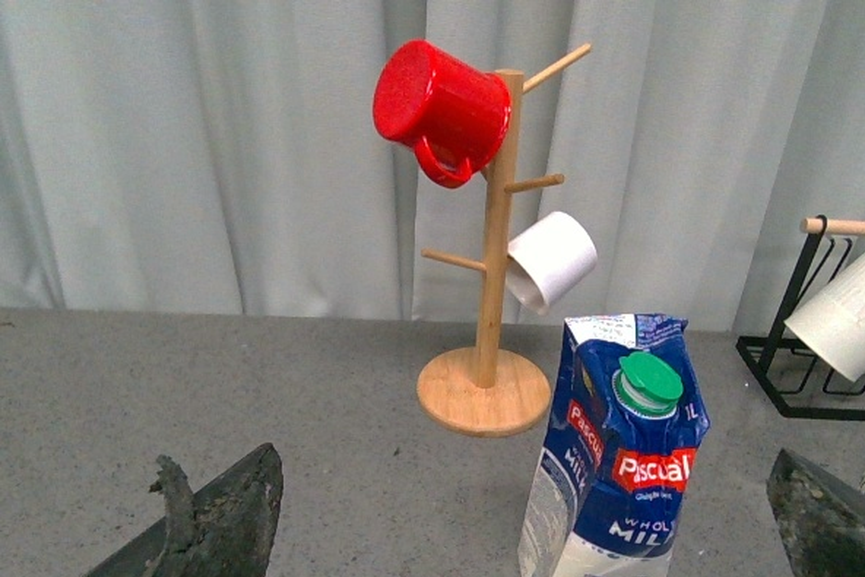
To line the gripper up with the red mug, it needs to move 1.0 inches to the left.
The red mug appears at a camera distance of 14.7 inches.
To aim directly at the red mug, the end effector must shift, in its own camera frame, up.
